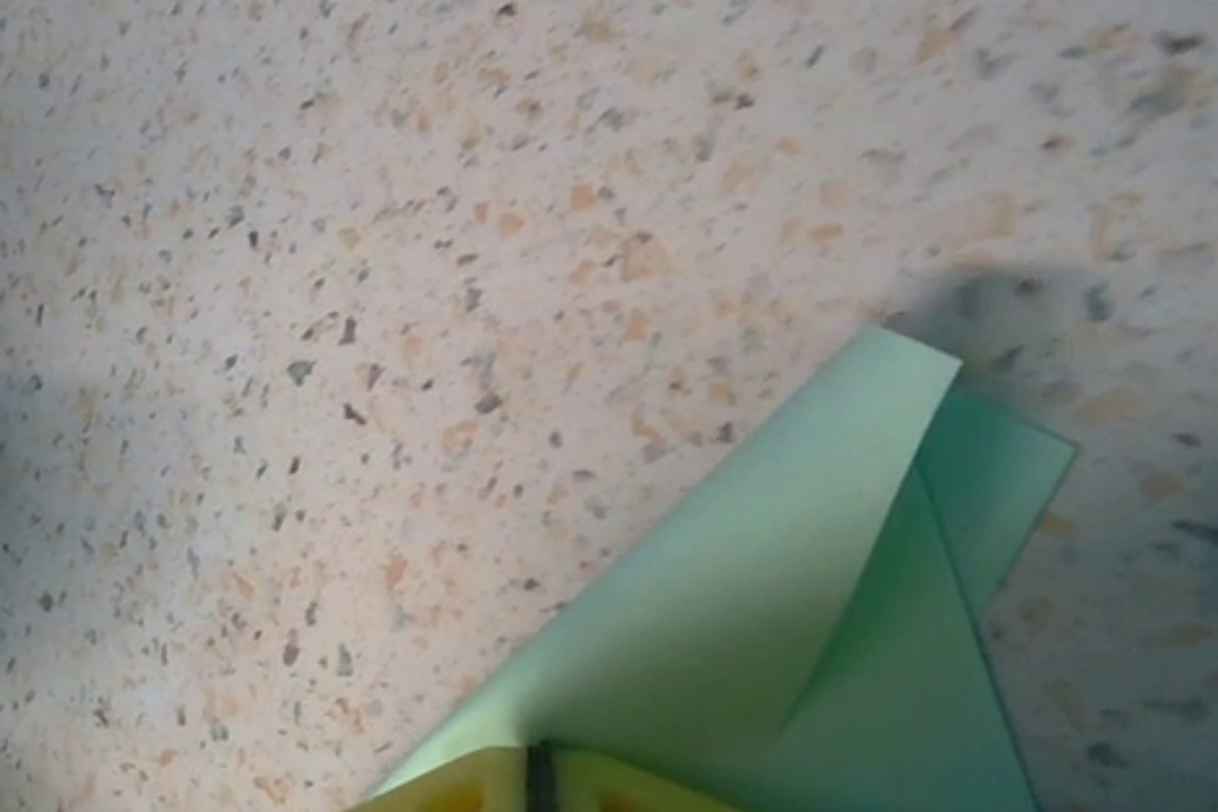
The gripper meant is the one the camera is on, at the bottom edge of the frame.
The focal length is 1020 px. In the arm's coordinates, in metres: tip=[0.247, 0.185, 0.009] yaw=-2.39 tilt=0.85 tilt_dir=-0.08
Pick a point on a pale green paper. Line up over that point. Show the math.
Pale green paper: pixel (841, 576)
Spot straight below the gripper: (578, 798)
Gap right in the picture ≈ 0.029 m
Gap up in the picture ≈ 0.021 m
Picture right, in the arm's axes = (cos(yaw), sin(yaw)) = (cos(-2.39), sin(-2.39)) = (-0.731, -0.683)
Picture up, in the arm's axes = (-sin(yaw), cos(yaw)) = (0.683, -0.731)
Move = gap right × picture right + gap up × picture up = 0.029 × (-0.731, -0.683) + 0.021 × (0.683, -0.731) = (-0.007, -0.035) m
Goal = tip + move = (0.247, 0.185) + (-0.007, -0.035) = (0.240, 0.150) m
Length of the move = √((-0.007)² + (-0.035)²) = 0.036 m
Lined up before moving (within 0.02 m)? 0.036 ≥ 0.02, so no
